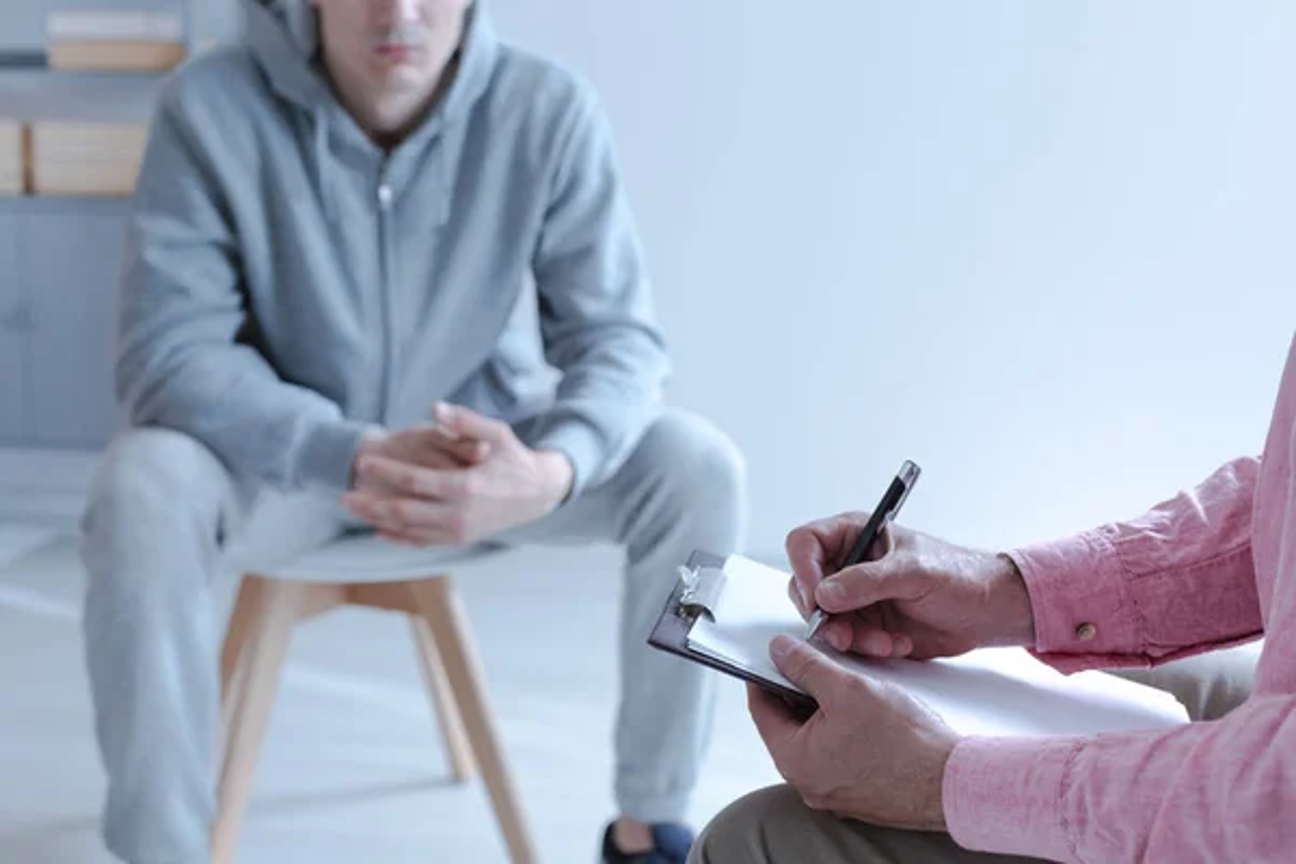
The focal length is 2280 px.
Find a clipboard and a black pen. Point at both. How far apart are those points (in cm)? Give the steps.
Clipboard: pixel (951, 685), depth ~ 117.8 cm
Black pen: pixel (875, 528), depth ~ 122.9 cm
Difference in the image plane ~ 8.6 cm
Depth difference = 122.9 - 117.8 = 5.1 cm
Straight-line distance = sqrt(difference in the image plane**2 + depth difference**2) = sqrt(8.6**2 + 5.1**2) = 10.0 cm
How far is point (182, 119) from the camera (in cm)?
166.5
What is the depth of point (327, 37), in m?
1.686
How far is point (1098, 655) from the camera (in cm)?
121.9
